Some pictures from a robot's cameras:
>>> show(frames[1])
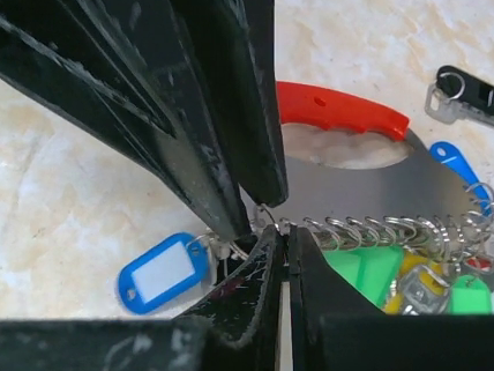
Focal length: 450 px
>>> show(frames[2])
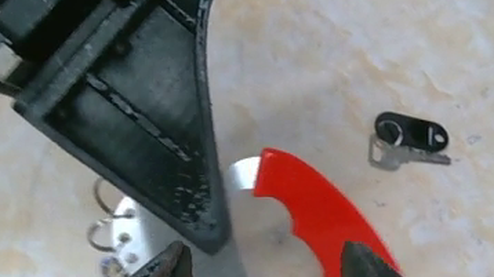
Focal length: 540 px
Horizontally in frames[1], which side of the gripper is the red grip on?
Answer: right
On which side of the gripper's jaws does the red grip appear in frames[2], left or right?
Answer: right
